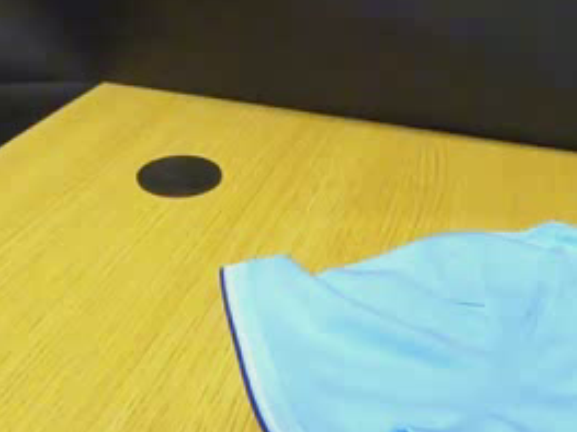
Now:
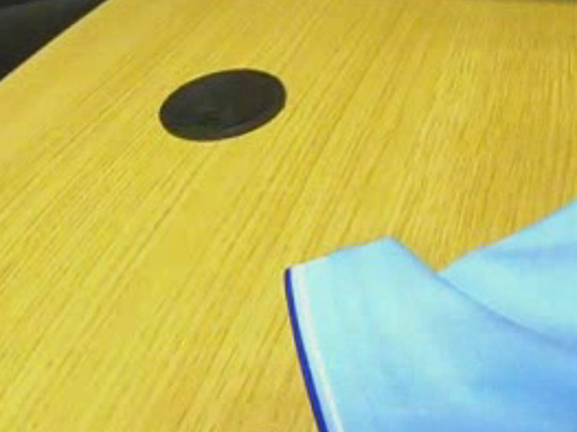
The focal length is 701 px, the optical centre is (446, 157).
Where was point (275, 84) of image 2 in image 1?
[214, 167]
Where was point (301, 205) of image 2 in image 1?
[226, 245]
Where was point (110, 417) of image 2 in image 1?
[106, 337]
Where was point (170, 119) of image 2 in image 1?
[140, 182]
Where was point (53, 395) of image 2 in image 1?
[70, 325]
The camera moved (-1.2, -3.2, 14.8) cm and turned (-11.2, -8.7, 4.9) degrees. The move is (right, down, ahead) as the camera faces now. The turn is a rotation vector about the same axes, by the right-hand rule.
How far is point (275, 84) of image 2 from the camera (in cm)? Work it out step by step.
In image 1: (214, 167)
Lens distortion: too large to triangulate
Estimated depth ≈ 28.6 cm
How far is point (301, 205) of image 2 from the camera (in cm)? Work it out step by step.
In image 1: (226, 245)
Lens distortion: too large to triangulate
Estimated depth ≈ 22.2 cm
